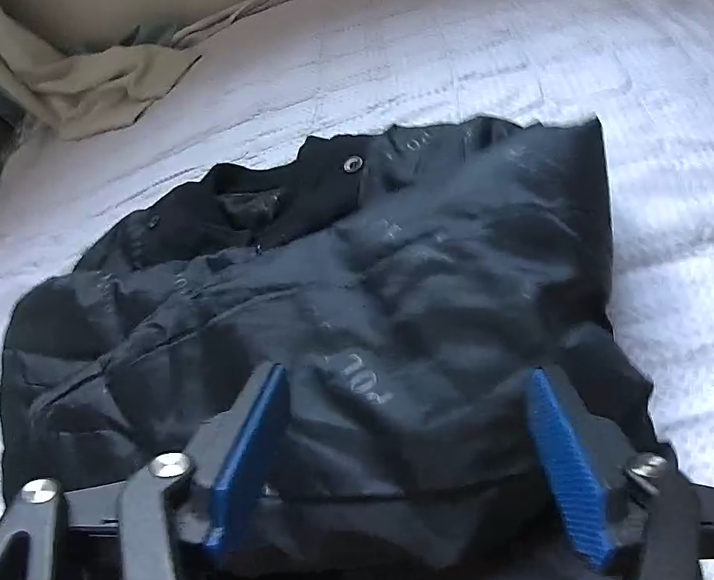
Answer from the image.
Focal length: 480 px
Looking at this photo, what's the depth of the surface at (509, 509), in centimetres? The camera sees the surface at (509, 509) at a depth of 15.9 cm.
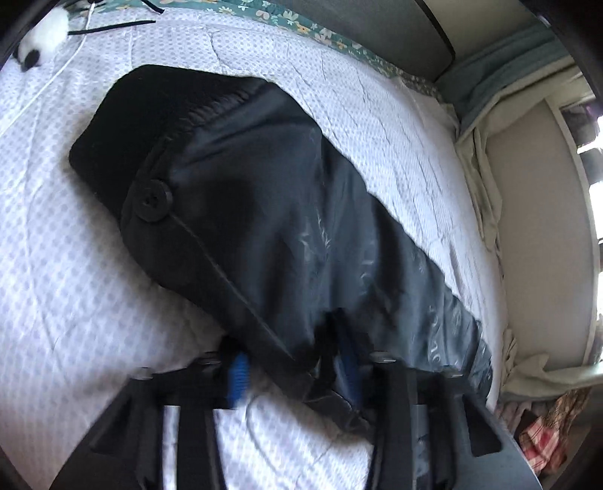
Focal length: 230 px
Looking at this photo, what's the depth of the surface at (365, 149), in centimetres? The camera sees the surface at (365, 149) at a depth of 22.6 cm.
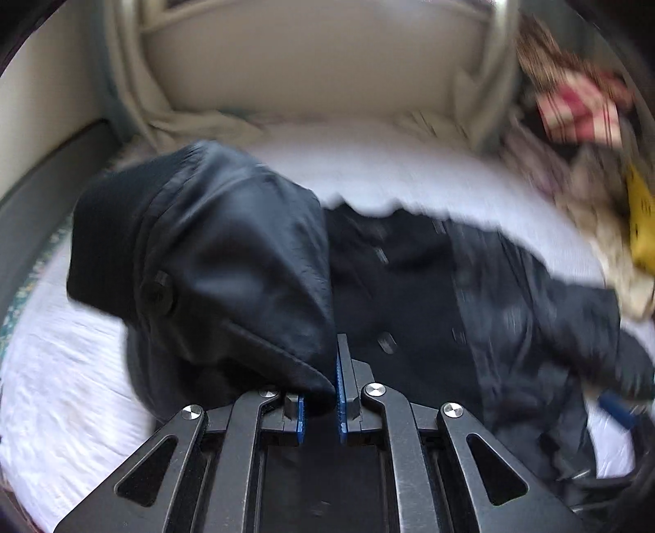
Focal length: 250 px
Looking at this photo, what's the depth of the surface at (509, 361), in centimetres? The camera sees the surface at (509, 361) at a depth of 21.2 cm.
